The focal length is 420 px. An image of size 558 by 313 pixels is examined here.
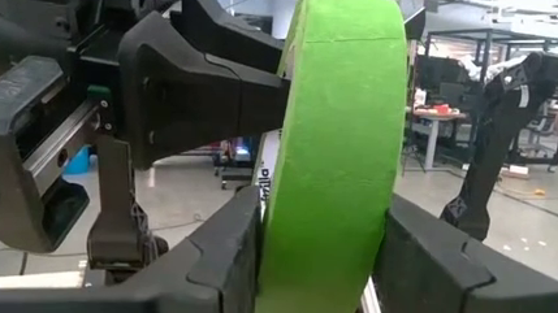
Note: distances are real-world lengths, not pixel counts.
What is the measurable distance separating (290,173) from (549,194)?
5.496 m

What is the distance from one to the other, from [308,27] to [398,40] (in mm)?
22

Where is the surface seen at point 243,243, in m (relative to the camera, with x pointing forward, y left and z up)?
(0.077, 0.006, -0.016)

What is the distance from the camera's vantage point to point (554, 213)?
4093mm

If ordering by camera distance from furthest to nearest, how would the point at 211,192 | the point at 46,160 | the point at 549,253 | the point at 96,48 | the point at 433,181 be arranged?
the point at 433,181 > the point at 211,192 > the point at 549,253 > the point at 96,48 > the point at 46,160

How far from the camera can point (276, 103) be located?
168mm

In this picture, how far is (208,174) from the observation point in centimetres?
446.5

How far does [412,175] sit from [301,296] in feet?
15.460

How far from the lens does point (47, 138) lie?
12.1cm

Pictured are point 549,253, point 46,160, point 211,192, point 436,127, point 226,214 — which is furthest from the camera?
point 436,127

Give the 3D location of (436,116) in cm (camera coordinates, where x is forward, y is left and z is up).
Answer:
(488.5, -183.1, 47.3)

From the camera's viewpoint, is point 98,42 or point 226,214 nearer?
point 226,214

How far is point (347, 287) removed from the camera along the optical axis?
9.5cm

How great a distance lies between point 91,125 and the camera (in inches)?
5.70

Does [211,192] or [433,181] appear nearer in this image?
[211,192]

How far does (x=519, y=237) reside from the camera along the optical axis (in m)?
3.426

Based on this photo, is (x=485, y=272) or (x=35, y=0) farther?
(x=35, y=0)

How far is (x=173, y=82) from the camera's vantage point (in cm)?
15.7

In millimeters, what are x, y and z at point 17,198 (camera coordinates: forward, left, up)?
(114, 71, -11)

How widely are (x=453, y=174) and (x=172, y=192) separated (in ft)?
10.147

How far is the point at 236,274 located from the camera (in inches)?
2.78

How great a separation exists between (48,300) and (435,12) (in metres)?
5.631

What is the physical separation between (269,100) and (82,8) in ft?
0.265
